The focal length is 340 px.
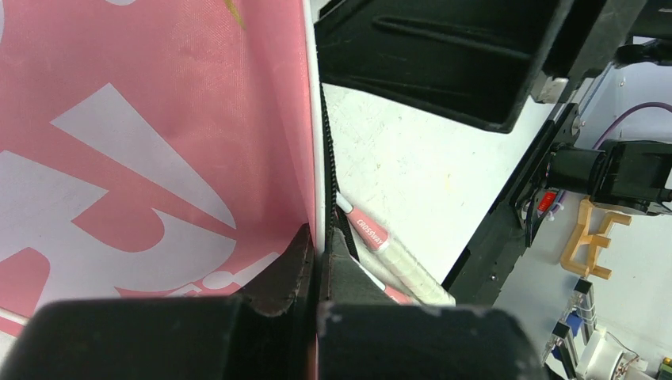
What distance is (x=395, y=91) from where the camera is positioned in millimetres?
127

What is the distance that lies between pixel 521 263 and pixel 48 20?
603 millimetres

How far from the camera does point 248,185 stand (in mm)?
201

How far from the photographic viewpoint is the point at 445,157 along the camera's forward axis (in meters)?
0.340

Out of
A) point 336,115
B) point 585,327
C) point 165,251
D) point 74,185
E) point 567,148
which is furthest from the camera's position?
point 585,327

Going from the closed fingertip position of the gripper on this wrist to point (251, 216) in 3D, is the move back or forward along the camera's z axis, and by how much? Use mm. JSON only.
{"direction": "forward", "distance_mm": 59}

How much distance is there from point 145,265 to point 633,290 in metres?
1.127

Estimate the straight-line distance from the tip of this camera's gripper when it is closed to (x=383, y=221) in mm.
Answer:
164

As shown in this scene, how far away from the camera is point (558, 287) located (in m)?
0.707

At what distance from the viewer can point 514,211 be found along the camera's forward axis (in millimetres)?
468

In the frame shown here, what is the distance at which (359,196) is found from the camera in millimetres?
279

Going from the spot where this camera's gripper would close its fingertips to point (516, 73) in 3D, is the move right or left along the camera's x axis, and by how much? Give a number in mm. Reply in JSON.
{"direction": "right", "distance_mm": 63}

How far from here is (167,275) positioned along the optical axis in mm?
199

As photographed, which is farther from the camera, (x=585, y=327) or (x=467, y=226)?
(x=585, y=327)

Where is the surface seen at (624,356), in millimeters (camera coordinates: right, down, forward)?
(785, 439, 918)

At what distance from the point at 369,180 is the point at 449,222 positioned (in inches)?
5.57

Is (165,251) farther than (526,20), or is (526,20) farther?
(165,251)

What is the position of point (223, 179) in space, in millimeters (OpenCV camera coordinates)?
(-63, -9, 196)

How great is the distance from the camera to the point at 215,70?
0.586 feet

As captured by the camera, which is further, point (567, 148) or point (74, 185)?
point (567, 148)

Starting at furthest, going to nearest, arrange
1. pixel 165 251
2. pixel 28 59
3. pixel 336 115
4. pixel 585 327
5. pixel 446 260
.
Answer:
pixel 585 327
pixel 446 260
pixel 336 115
pixel 165 251
pixel 28 59

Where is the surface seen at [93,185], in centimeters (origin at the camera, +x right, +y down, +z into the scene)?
(-11.7, -0.4, 16.6)

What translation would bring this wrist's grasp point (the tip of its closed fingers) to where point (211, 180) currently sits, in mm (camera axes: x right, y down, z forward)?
(-64, -25, 44)

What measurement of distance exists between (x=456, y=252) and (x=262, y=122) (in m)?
0.298

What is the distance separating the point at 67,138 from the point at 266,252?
11.9cm

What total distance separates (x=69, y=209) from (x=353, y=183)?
0.591 ft

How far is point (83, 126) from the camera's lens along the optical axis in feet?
0.513
